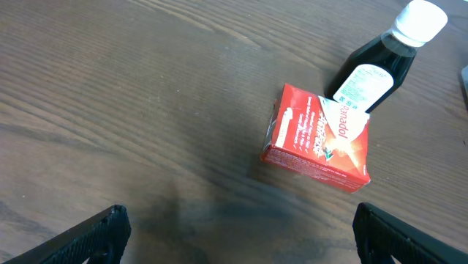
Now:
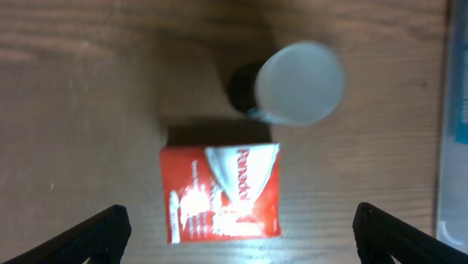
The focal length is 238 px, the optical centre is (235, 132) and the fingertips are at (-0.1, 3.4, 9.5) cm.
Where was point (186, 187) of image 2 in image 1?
[301, 108]
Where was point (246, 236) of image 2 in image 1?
[338, 169]
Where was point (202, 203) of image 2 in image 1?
[310, 124]
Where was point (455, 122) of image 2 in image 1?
out of view
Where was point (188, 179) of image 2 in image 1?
[303, 104]
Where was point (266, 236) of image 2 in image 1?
[356, 176]
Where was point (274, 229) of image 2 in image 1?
[364, 173]
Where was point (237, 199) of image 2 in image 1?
[337, 133]
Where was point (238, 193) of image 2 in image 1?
[338, 130]
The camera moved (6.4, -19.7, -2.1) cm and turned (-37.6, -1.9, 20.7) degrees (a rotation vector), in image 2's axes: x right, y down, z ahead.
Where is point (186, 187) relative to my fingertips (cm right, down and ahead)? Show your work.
In image 1: (301, 108)
Lens distortion: small
With the camera's turn undone = (301, 108) rotated by (37.6, 1.9, -20.7) degrees = (284, -130)
Parallax in y = -130 − 187 = -317 px
Pixels from centre = -130 − 132 = -262 px
Depth = (focal length × move down − pixels from centre × move ahead) / parallax = (238 × (-19.7) − (-262) × (-2.1)) / (-317) = (-4688.6 − 550.2) / (-317) = -5238.8 / (-317) = 16.5 cm
Right of the camera = (x − centre x) × depth / focal length = (186 − 235) × 16.5 / 238 = -3.4 cm
Down from the camera = (y − centre y) × depth / focal length = (187 − 132) × 16.5 / 238 = 3.8 cm
From the fingertips = (right, down, depth) − fingertips = (-3.4, 3.8, 16.5) − (-0.1, 3.4, 9.5) = (-3.3, 0.4, 7.0) cm
Between the fingers? no
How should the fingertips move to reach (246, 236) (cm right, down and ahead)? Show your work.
In image 1: (338, 169)
Lens distortion: small
With the camera's turn undone = (338, 169) rotated by (37.6, 1.9, -20.7) degrees = (343, -49)
Parallax in y = -49 − 236 = -285 px
Pixels from centre = -49 − 132 = -181 px
Depth = (focal length × move down − pixels from centre × move ahead) / parallax = (238 × (-19.7) − (-181) × (-2.1)) / (-285) = (-4688.6 − 380.1) / (-285) = -5068.7 / (-285) = 17.8 cm
Right of the camera = (x − centre x) × depth / focal length = (246 − 235) × 17.8 / 238 = 0.8 cm
Down from the camera = (y − centre y) × depth / focal length = (236 − 132) × 17.8 / 238 = 7.8 cm
From the fingertips = (right, down, depth) − fingertips = (0.8, 7.8, 17.8) − (-0.1, 3.4, 9.5) = (0.9, 4.4, 8.3) cm
Between the fingers? no
